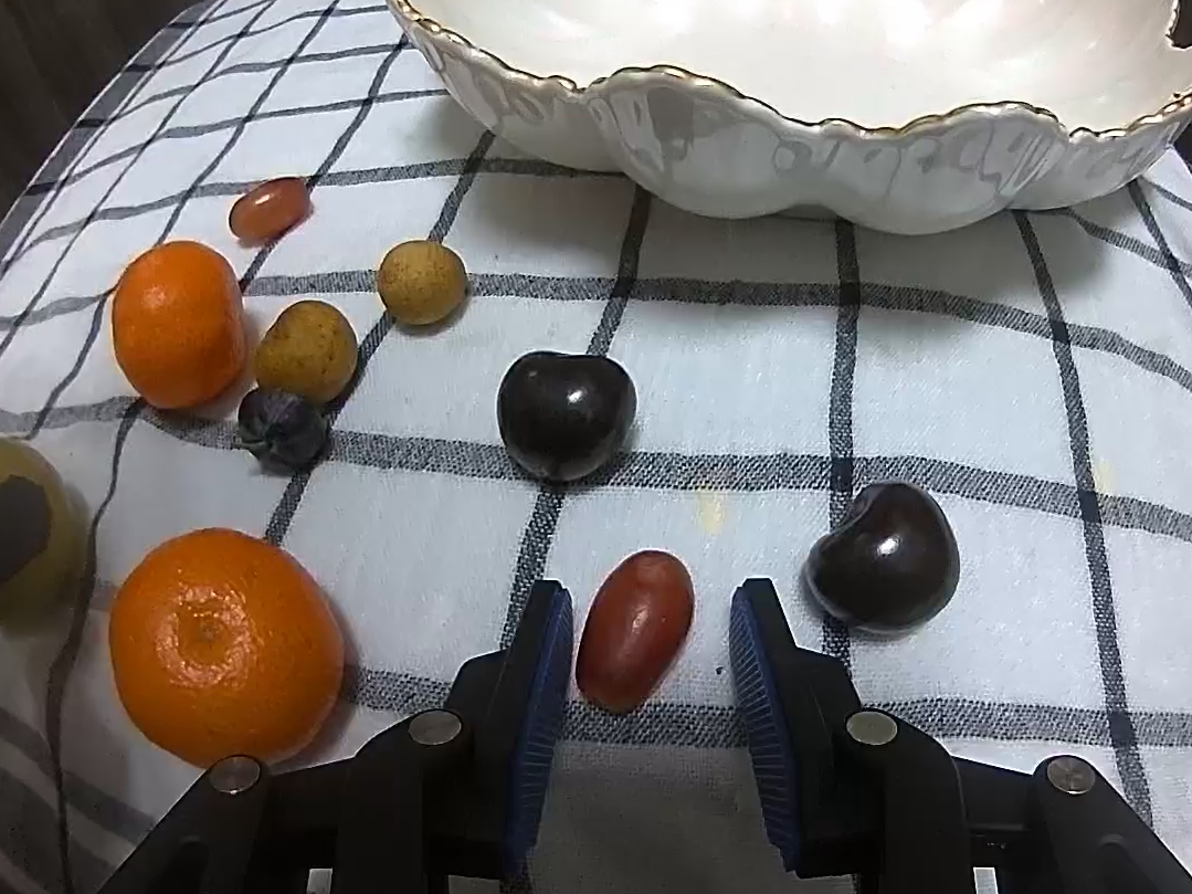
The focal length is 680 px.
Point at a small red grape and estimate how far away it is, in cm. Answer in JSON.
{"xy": [636, 628], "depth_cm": 11.3}
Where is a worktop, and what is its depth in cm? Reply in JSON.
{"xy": [1139, 429], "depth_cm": 14.2}
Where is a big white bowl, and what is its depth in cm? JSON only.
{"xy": [797, 20], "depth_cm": 25.6}
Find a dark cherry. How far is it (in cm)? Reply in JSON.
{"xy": [885, 556], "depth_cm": 11.2}
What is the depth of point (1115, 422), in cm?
14.4
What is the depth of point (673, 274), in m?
0.178
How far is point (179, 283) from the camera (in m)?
0.136
